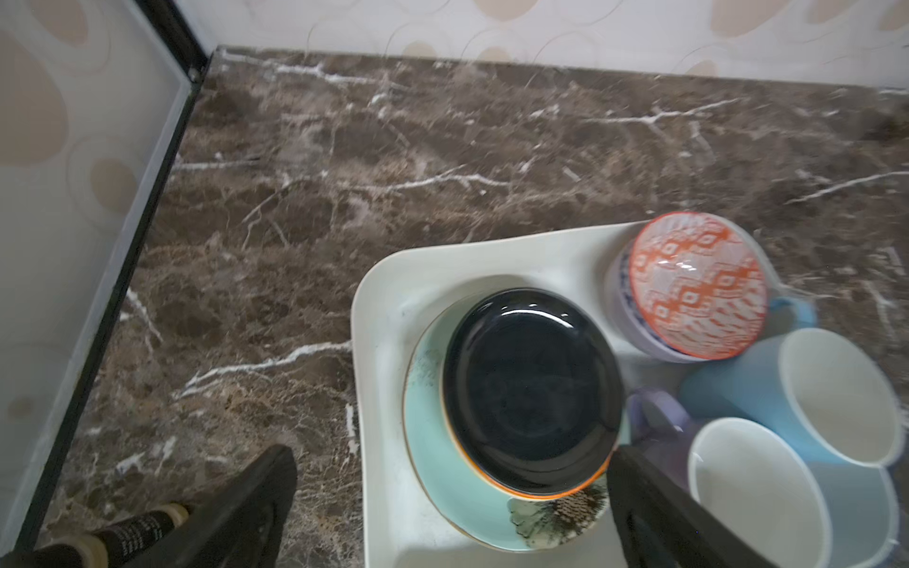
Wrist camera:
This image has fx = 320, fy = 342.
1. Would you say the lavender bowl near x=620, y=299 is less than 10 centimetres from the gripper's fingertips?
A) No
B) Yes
A
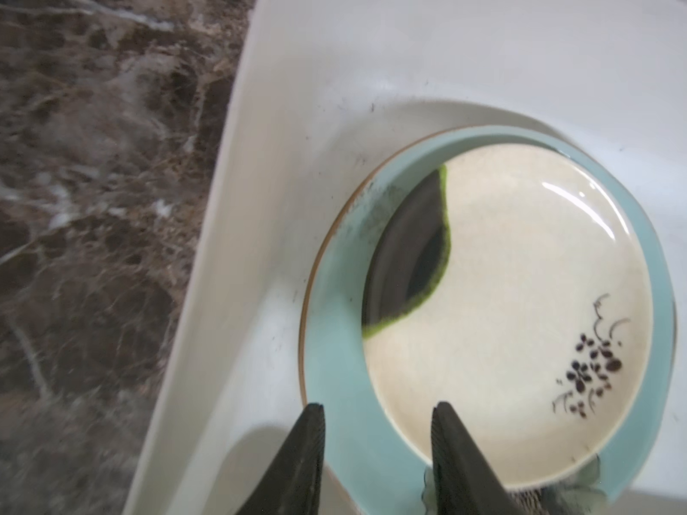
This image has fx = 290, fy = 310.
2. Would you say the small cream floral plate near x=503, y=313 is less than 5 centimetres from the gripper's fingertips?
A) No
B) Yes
A
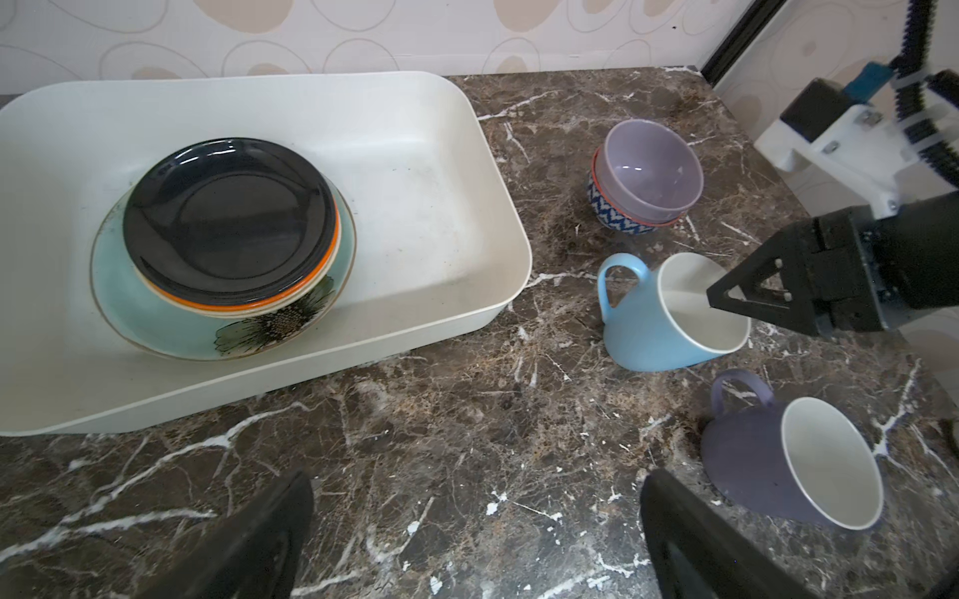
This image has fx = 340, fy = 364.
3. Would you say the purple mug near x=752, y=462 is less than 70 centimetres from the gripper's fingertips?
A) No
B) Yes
B
